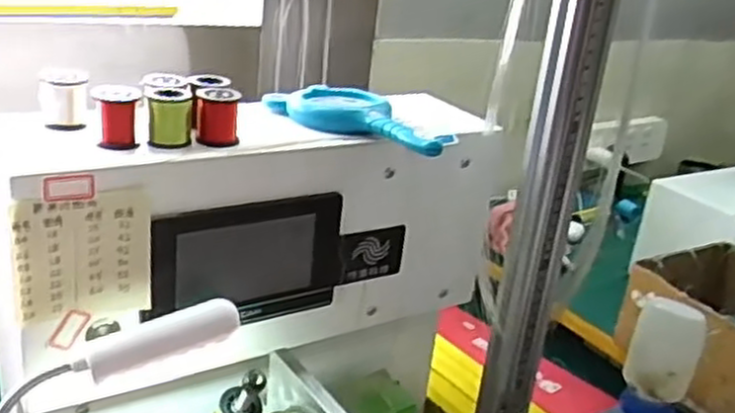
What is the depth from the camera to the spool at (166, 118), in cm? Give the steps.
Opposite edges: (169, 88), (169, 149)
Physical span across the line of sight: about 3.7 cm
Span in the image = 149 - 88 = 61 px
Focal length: about 760 px
Distance = focal length * physical span / span in the image = 760 * 3.7 / 61 = 46.1 cm
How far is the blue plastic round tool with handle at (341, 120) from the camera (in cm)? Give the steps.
Opposite edges: (261, 100), (443, 143)
Physical span across the line of sight: about 13.1 cm
Span in the image = sqrt((443 - 261)^2 + (143 - 100)^2) = 187 px
Distance = focal length * physical span / span in the image = 760 * 13.1 / 187 = 53.2 cm
